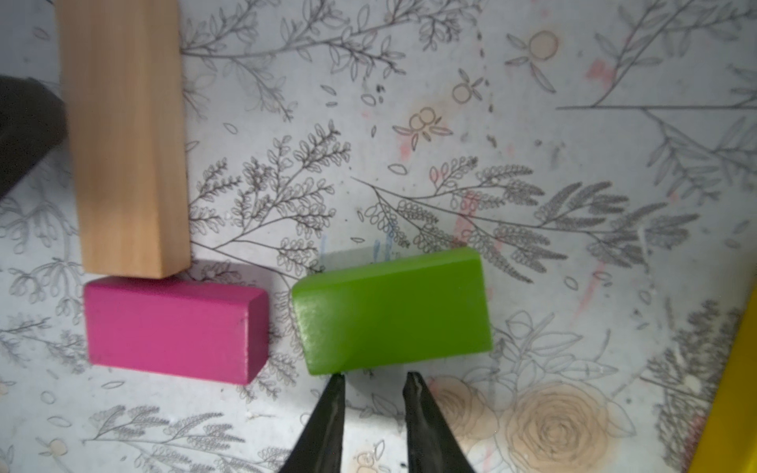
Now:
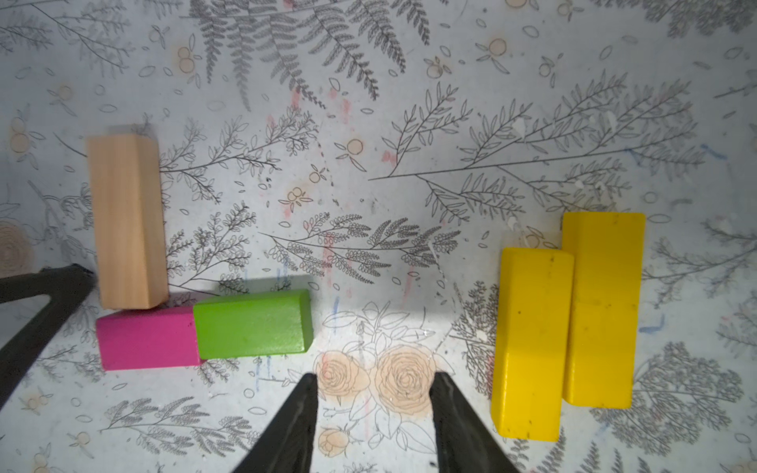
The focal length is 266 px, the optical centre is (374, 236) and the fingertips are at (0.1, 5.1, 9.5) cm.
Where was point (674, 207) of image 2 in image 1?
out of view
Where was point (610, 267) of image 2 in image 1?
out of view
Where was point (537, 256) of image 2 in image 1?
out of view
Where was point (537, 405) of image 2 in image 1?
out of view
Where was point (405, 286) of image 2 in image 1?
[584, 294]
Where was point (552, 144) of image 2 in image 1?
out of view
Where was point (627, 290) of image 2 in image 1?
out of view
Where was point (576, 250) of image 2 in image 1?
out of view
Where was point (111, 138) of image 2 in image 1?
out of view
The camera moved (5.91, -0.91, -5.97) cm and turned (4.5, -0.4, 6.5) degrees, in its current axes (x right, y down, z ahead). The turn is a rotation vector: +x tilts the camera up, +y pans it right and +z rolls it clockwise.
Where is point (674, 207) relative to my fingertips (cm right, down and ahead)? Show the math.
Match in image 1: out of view, so can't triangulate
Depth ~ 13.7 cm
Right of the camera = (x - centre x) * depth / focal length = (674 - 374) * 13.7 / 266 = 15.5 cm
Down from the camera = (y - centre y) * depth / focal length = (207 - 236) * 13.7 / 266 = -1.5 cm
Offset = (right, down, depth) - fingertips = (15.5, -1.5, 13.7) - (0.1, 5.1, 9.5) = (15.4, -6.6, 4.2) cm
Between the fingers? no
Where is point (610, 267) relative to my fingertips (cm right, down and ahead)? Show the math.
Match in image 1: out of view, so can't triangulate
Depth ~ 12.7 cm
Right of the camera = (x - centre x) * depth / focal length = (610 - 374) * 12.7 / 266 = 11.3 cm
Down from the camera = (y - centre y) * depth / focal length = (267 - 236) * 12.7 / 266 = 1.5 cm
Offset = (right, down, depth) - fingertips = (11.3, 1.5, 12.7) - (0.1, 5.1, 9.5) = (11.2, -3.6, 3.2) cm
Between the fingers? no
